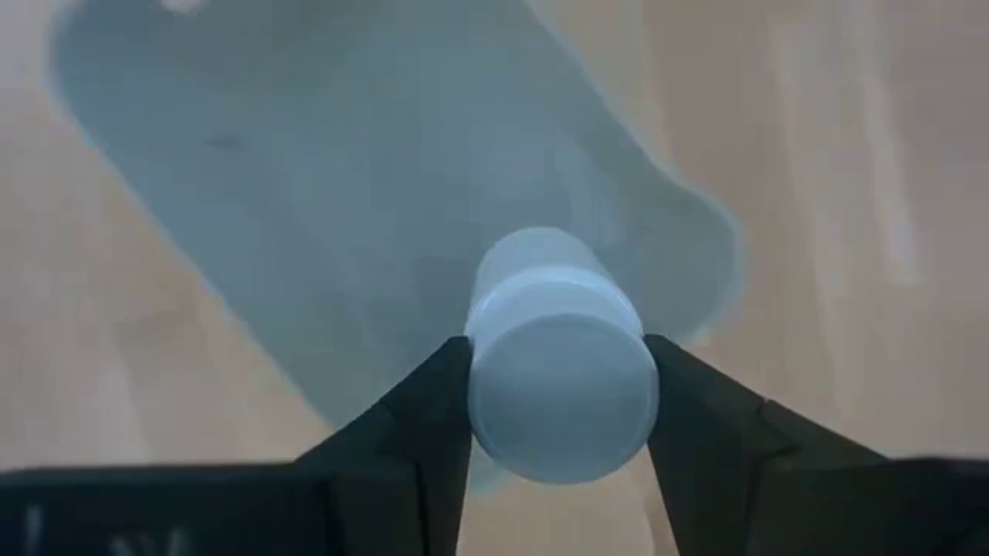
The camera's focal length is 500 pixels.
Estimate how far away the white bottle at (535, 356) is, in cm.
8.5
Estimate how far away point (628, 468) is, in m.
0.24
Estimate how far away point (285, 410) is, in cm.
24.7
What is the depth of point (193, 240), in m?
0.24
